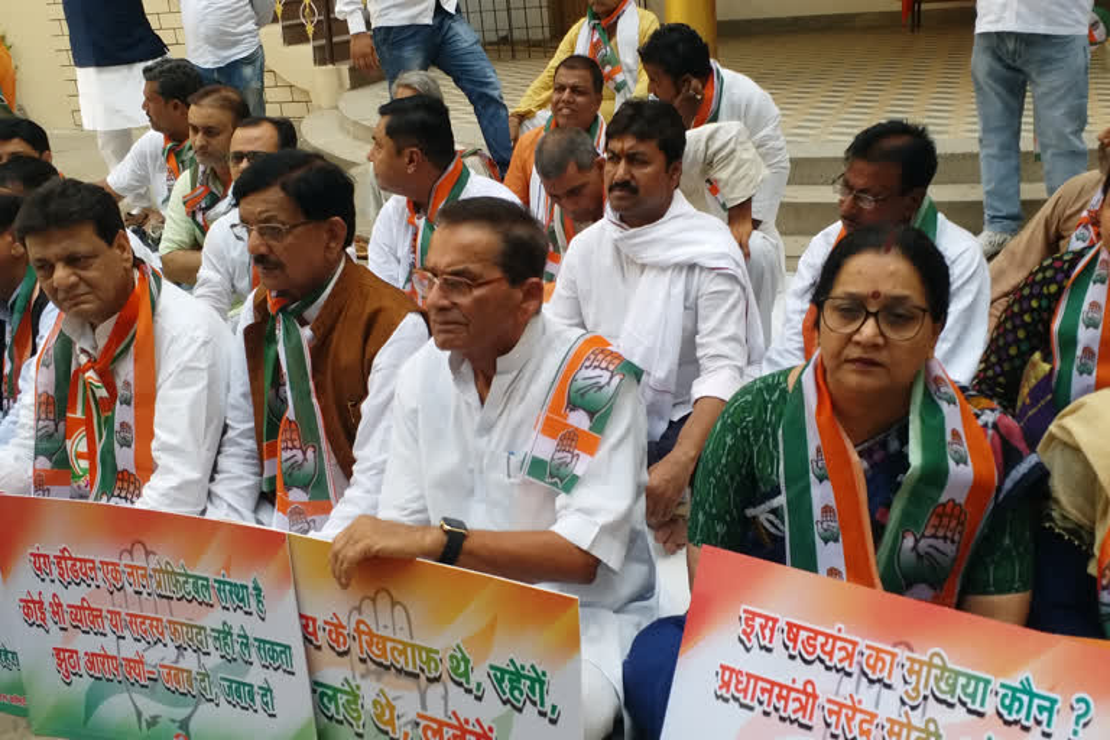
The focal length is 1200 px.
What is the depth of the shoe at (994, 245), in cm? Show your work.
Edge pixels: (977, 238), (1012, 238)
Actual size across the view: about 15.4 cm
Size in pixels = 1012 - 977 = 35 px
Depth = focal length * actual size / size in pixels = 1200 * 15.4 / 35 = 528.0 cm
